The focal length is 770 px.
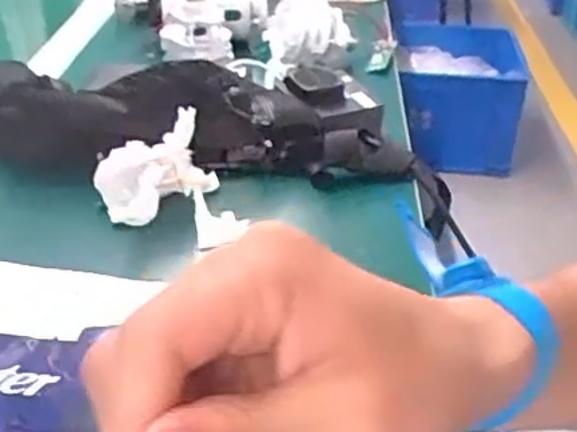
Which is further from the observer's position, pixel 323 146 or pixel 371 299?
pixel 323 146

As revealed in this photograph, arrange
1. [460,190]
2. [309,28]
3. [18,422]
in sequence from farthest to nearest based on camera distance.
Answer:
[460,190] > [309,28] > [18,422]

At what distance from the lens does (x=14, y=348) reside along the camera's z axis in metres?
0.415

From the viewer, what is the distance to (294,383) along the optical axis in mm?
179

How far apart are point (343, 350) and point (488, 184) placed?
220.3 centimetres

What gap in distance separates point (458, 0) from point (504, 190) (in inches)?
24.24

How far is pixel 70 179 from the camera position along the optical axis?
1.841 ft

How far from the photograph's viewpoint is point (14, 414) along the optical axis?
37.7cm

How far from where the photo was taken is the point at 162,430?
154 millimetres

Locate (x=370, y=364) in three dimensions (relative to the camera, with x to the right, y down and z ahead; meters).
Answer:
(0.019, 0.034, 0.177)

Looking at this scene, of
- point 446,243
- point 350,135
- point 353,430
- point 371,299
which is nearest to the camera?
point 353,430

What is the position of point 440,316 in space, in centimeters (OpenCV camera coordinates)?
(4.1, 2.7, 20.8)

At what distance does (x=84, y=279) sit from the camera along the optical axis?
0.473 m

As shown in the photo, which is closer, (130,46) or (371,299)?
(371,299)

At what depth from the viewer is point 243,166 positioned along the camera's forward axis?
593mm

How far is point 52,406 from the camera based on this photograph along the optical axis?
0.382 metres

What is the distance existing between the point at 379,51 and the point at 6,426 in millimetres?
569

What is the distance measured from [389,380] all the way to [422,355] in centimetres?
1.5

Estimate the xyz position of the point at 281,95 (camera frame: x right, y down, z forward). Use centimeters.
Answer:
(-0.6, -10.3, 65.1)

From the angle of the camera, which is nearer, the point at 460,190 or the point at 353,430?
the point at 353,430

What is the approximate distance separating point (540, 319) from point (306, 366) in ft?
0.297

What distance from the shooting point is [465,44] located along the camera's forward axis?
252.5 centimetres

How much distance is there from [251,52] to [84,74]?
175 mm
